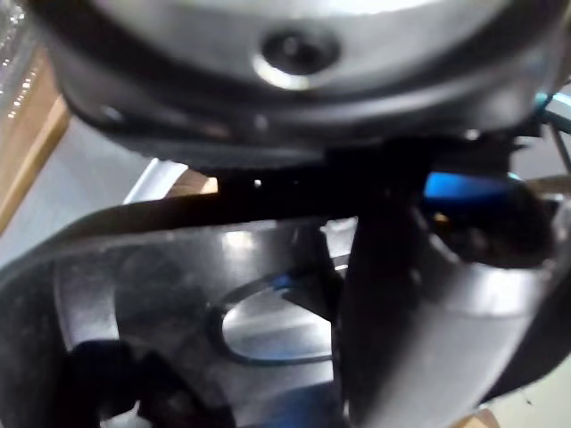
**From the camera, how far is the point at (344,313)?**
0.062m

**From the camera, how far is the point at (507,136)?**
0.066m

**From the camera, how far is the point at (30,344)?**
0.066m

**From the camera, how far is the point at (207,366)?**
0.137m

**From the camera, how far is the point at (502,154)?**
0.068m

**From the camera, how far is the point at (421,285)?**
0.042m

